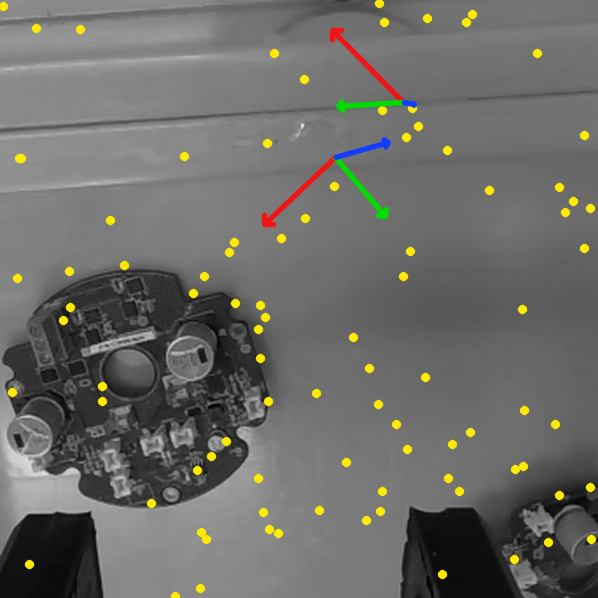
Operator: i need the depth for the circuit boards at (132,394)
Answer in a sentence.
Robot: Relative to the camera, the circuit boards at (132,394) sits at a depth of 25.2 cm.
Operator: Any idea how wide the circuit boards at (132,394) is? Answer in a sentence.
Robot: The span of the circuit boards at (132,394) from edge to edge is 9.3 cm.
